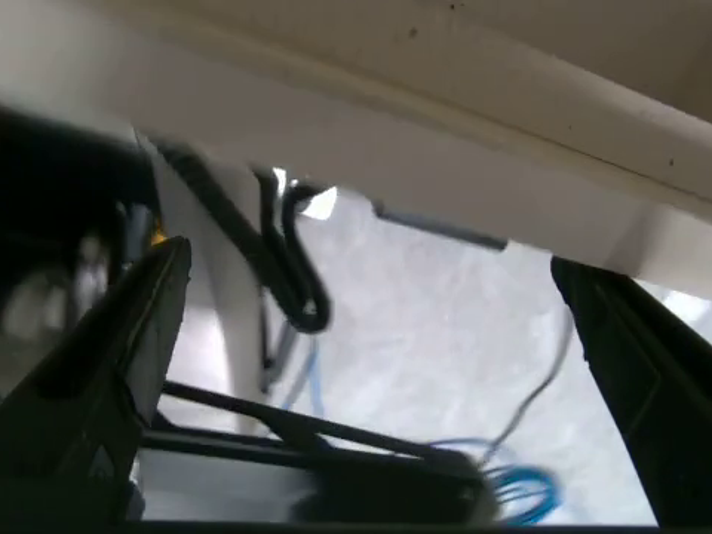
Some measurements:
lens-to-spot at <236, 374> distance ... 53.2 cm.
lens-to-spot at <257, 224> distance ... 45.3 cm.
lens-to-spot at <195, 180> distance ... 41.0 cm.
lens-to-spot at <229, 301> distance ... 48.8 cm.
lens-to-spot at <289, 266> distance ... 48.4 cm.
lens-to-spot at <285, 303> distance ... 49.9 cm.
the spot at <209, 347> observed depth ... 50.7 cm.
